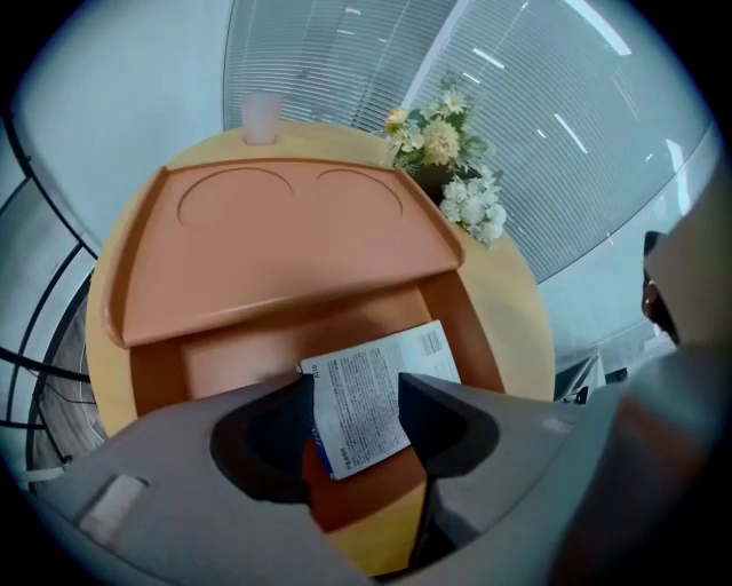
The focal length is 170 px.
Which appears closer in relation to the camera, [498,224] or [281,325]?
[281,325]

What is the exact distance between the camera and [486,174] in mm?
199

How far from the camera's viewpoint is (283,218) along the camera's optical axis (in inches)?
4.08

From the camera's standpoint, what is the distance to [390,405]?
0.116 metres

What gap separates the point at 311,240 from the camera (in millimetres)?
104

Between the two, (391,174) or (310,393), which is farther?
(391,174)

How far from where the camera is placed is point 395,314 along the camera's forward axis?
170 mm

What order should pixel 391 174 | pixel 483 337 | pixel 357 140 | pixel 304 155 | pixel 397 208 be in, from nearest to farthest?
pixel 483 337, pixel 397 208, pixel 391 174, pixel 304 155, pixel 357 140

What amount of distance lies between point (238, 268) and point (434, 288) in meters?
0.171

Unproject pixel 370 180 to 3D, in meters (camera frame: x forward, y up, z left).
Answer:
(0.163, 0.116, -0.006)

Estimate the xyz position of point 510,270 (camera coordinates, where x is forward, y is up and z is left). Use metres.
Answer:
(0.378, 0.053, -0.391)

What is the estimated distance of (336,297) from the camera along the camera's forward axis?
3.87 inches

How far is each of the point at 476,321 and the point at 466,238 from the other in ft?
0.918

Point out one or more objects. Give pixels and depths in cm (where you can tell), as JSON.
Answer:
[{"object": "small package", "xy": [372, 408]}, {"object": "container", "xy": [474, 331], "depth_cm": 14.0}]

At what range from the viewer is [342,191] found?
0.451 ft

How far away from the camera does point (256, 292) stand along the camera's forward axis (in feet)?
0.259

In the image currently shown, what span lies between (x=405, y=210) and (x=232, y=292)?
15.7 cm

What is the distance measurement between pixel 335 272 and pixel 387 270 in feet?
0.116
